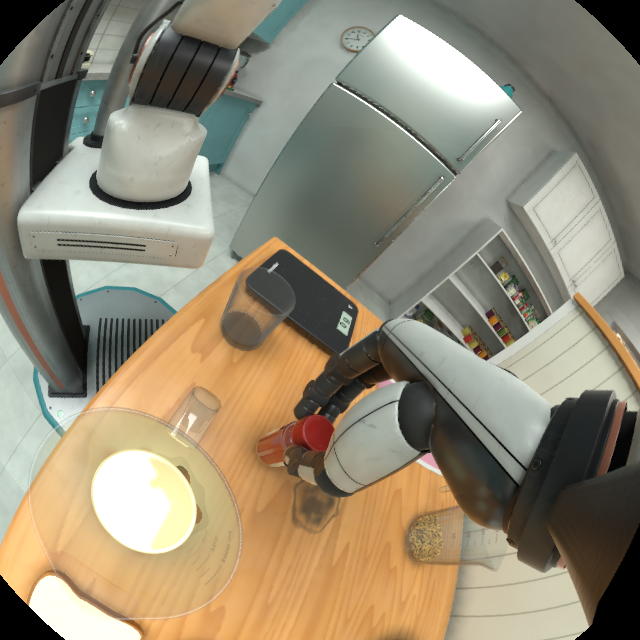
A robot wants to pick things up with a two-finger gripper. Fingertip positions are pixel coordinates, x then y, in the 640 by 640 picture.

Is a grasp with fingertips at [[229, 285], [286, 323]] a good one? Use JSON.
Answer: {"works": true}

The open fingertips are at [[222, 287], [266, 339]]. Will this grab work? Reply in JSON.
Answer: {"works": true}

